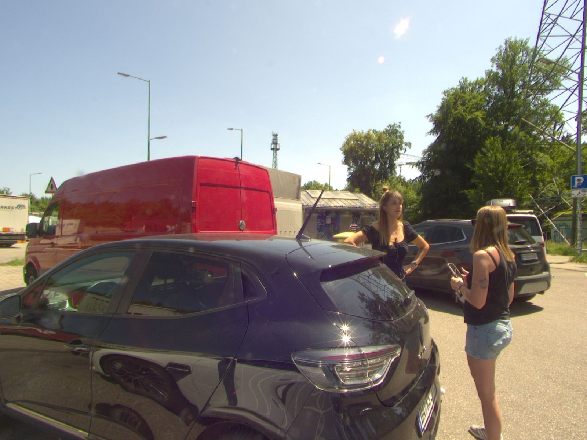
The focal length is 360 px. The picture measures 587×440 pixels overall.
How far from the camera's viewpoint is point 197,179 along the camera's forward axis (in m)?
5.04

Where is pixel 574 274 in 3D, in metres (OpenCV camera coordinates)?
(9.32, 1.73, 11.69)

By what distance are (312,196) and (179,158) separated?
84.0ft

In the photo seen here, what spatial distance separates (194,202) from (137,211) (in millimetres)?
1323

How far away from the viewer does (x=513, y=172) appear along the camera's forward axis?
30198 millimetres

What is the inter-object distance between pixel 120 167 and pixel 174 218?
184cm

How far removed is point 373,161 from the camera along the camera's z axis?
63650mm

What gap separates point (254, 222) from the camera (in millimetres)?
5792

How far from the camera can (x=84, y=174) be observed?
280 inches

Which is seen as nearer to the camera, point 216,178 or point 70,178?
point 216,178

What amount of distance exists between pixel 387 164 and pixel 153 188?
2499 inches

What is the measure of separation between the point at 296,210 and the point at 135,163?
14.5ft

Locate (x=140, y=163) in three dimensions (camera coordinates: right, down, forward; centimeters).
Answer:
(-246, -87, 588)

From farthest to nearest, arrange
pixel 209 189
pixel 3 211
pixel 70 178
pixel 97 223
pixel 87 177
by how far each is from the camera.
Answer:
pixel 3 211
pixel 70 178
pixel 87 177
pixel 97 223
pixel 209 189

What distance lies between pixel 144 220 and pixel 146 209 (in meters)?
0.16

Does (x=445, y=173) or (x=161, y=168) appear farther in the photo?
(x=445, y=173)

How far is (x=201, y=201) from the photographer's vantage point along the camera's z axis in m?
5.07

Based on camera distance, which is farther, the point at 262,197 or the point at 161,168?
the point at 262,197

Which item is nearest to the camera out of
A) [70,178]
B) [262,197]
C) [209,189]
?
[209,189]

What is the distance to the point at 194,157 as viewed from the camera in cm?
509

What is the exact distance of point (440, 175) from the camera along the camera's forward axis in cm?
5287

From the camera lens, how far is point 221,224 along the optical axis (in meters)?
5.25

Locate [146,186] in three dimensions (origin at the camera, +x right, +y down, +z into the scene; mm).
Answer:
(-2255, -501, 5607)
